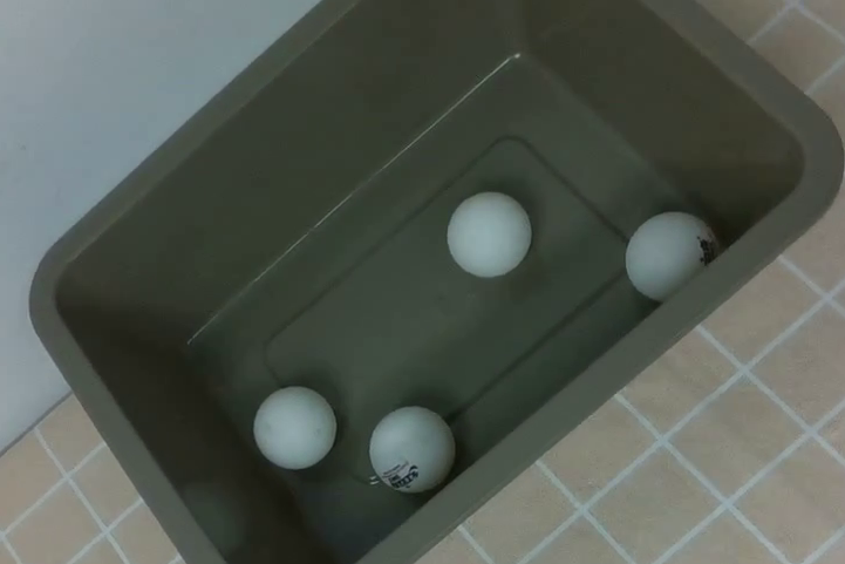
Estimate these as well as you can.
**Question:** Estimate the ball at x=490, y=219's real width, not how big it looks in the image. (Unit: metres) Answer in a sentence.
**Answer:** A grasp on the ball at x=490, y=219 requires a jaw opening of about 0.039 m.

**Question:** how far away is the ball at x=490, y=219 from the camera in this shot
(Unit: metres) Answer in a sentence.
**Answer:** The image puts the ball at x=490, y=219 at a depth of 0.498 m.

